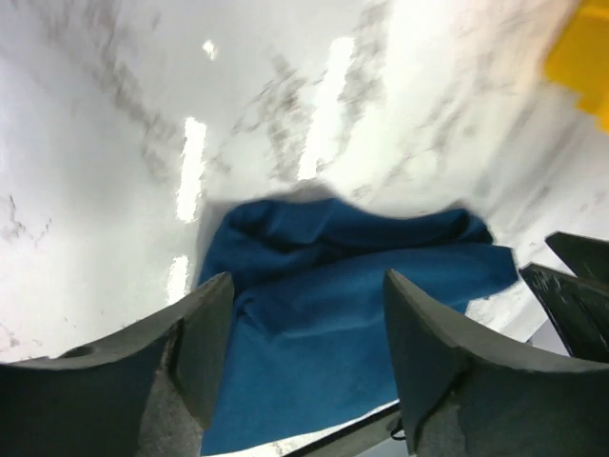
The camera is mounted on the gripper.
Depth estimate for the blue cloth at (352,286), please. 20.8 cm.
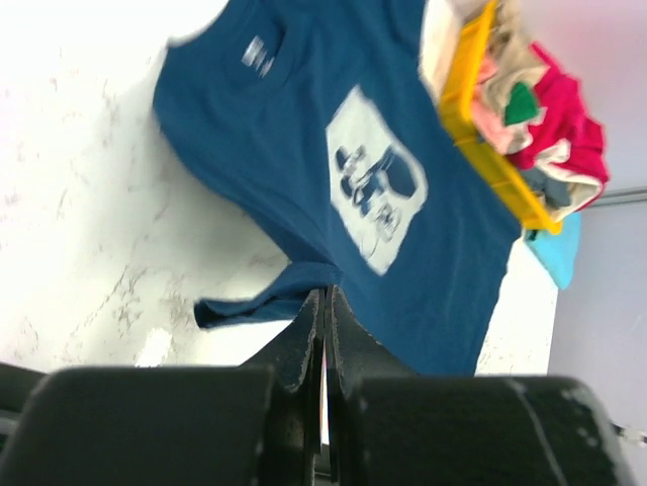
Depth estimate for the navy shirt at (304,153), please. 40.9 cm.
